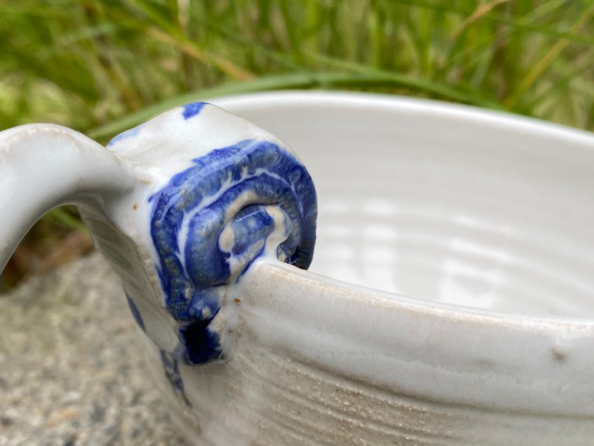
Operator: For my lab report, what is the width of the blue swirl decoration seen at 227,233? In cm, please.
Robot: Around 2.8cm
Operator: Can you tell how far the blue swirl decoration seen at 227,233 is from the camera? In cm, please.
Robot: Around 21.0cm
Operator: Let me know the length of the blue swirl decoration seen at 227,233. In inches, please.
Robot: Around 1.5in
